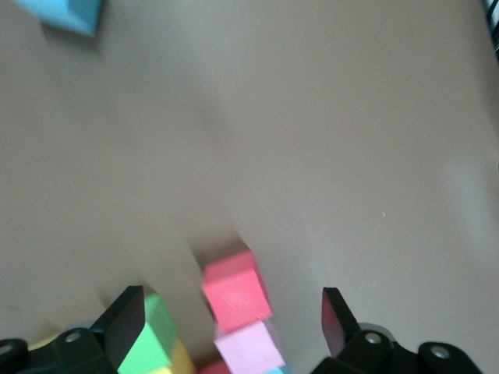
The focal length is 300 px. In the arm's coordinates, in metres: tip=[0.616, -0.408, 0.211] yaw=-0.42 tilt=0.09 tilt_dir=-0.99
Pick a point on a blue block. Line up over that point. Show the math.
Blue block: at (76, 15)
Spot straight below the gripper: (230, 216)
Error right in the image ≈ -0.149 m
Error up in the image ≈ 0.219 m
Image right, in the arm's axes = (cos(yaw), sin(yaw)) = (cos(-0.42), sin(-0.42)) = (0.913, -0.408)
Image up, in the arm's axes = (-sin(yaw), cos(yaw)) = (0.408, 0.913)
Move = error right * image right + error up * image up = -0.149 * (0.913, -0.408) + 0.219 * (0.408, 0.913) = (-0.047, 0.261) m
New position = tip + move = (0.616, -0.408) + (-0.047, 0.261) = (0.569, -0.147) m
Length of the move = sqrt((-0.047)^2 + 0.261^2) = 0.265 m
Lined up already (within 0.02 m)? 0.265 >= 0.02, so no
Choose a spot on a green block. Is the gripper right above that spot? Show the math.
Green block: at (151, 352)
Spot straight below the gripper: (230, 216)
Error right in the image ≈ -0.093 m
Error up in the image ≈ -0.140 m
Image right, in the arm's axes = (cos(yaw), sin(yaw)) = (cos(-0.42), sin(-0.42)) = (0.913, -0.408)
Image up, in the arm's axes = (-sin(yaw), cos(yaw)) = (0.408, 0.913)
Move = error right * image right + error up * image up = -0.093 * (0.913, -0.408) + (-0.140) * (0.408, 0.913) = (-0.142, -0.090) m
New position = tip + move = (0.616, -0.408) + (-0.142, -0.090) = (0.474, -0.498) m
Length of the move = sqrt((-0.142)^2 + (-0.090)^2) = 0.168 m
Lined up (within 0.02 m)? 0.168 >= 0.02, so no
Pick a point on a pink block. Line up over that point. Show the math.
Pink block: at (248, 350)
Spot straight below the gripper: (230, 216)
Error right in the image ≈ 0.015 m
Error up in the image ≈ -0.138 m
Image right, in the arm's axes = (cos(yaw), sin(yaw)) = (cos(-0.42), sin(-0.42)) = (0.913, -0.408)
Image up, in the arm's axes = (-sin(yaw), cos(yaw)) = (0.408, 0.913)
Move = error right * image right + error up * image up = 0.015 * (0.913, -0.408) + (-0.138) * (0.408, 0.913) = (-0.043, -0.132) m
New position = tip + move = (0.616, -0.408) + (-0.043, -0.132) = (0.573, -0.540) m
Length of the move = sqrt((-0.043)^2 + (-0.132)^2) = 0.139 m
Lined up already (within 0.02 m)? 0.139 >= 0.02, so no
